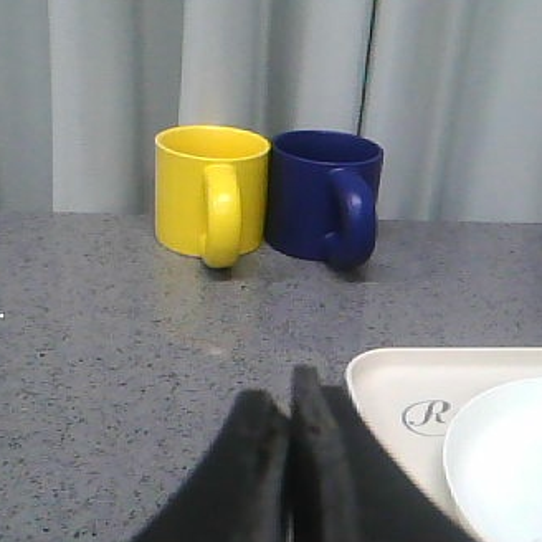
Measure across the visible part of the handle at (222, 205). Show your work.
True span ≈ 7.4 cm
Edge pixels: (221, 267), (223, 164)
Span in pixels = sqrt((223 - 221)^2 + (267 - 164)^2) = 103 px
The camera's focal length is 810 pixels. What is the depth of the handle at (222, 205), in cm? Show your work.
Distance = focal length * true span / span in pixels = 810 * 7.4 / 103 = 58.2 cm
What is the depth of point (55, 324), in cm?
51.5
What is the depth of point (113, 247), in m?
0.629
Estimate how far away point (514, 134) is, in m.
0.700
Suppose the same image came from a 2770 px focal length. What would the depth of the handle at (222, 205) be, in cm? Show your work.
Distance = focal length * true span / span in pixels = 2770 * 7.4 / 103 = 199.0 cm
